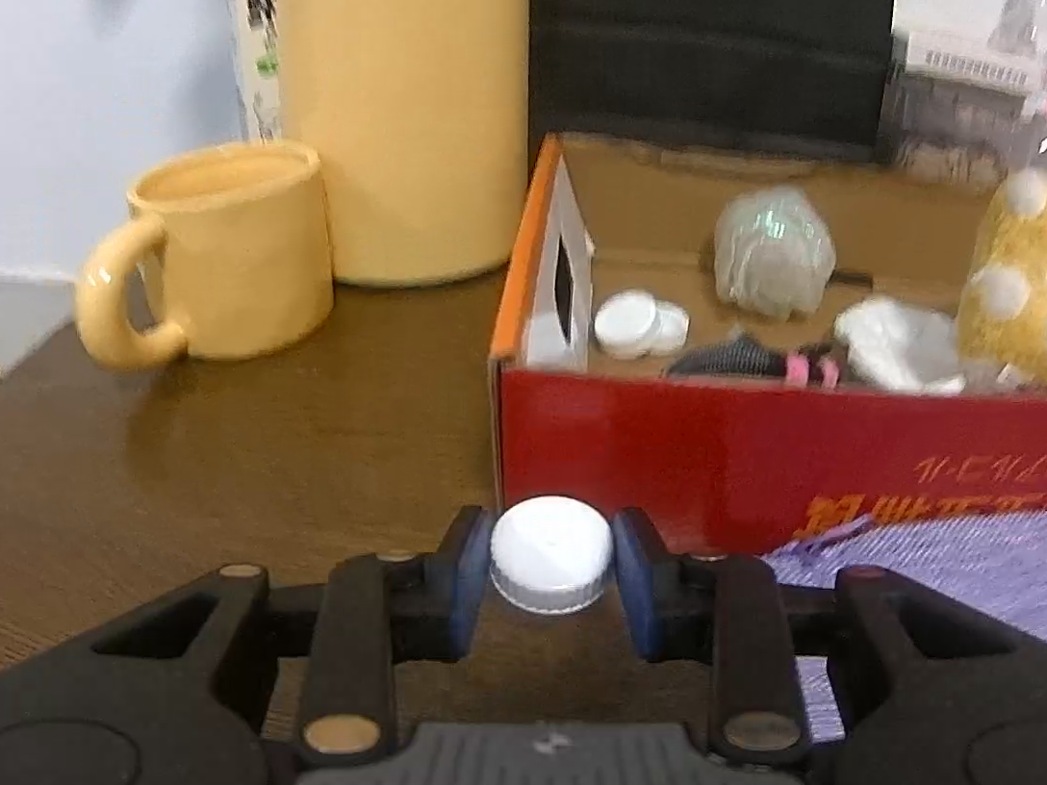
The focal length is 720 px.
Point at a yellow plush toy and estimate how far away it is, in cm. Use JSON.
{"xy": [1042, 245], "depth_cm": 22.9}
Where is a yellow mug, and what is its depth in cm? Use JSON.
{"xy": [224, 233], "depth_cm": 27.5}
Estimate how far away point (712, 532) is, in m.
0.20
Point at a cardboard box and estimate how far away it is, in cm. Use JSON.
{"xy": [732, 463], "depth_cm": 18.1}
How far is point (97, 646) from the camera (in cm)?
6.9
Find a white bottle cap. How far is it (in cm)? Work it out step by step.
Location: (550, 545)
Opposite edges: (551, 496), (551, 614)
Apparent size = 614 - 496 = 118 px
True size ~ 2.3 cm
Distance = focal length * true size / apparent size = 720 * 2.3 / 118 = 14.0 cm
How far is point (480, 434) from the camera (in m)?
0.26
